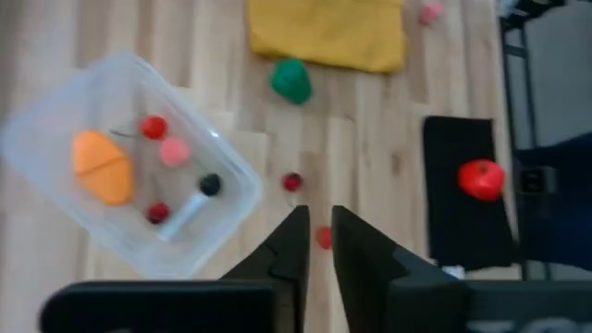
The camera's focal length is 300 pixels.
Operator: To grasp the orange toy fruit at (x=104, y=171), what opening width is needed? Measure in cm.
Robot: 4.5
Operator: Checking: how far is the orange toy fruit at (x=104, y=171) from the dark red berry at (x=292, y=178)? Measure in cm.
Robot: 19.4
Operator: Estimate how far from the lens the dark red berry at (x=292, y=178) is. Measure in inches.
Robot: 14.3
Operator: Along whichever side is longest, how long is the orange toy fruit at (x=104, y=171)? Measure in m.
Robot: 0.069
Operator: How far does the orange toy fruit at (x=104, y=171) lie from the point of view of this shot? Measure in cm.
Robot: 27.3
